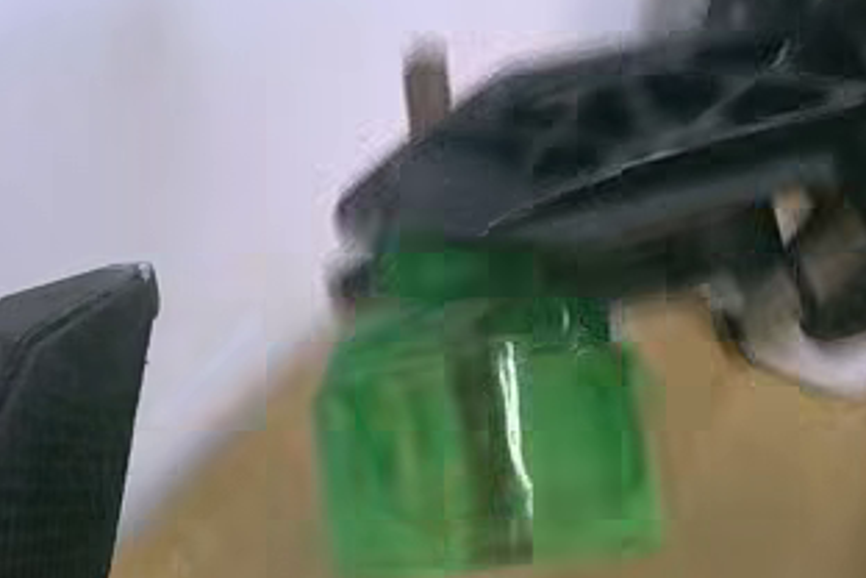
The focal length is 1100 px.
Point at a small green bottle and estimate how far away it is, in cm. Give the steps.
Pixel: (478, 432)
Endpoints: (317, 425), (634, 388)
Span in pixels = sqrt((634 - 317)**2 + (425 - 388)**2) = 319 px
True span ~ 3.5 cm
Distance = focal length * true span / span in pixels = 1100 * 3.5 / 319 = 12.1 cm
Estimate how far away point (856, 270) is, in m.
0.149
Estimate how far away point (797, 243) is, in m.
0.154
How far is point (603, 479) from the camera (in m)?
0.119
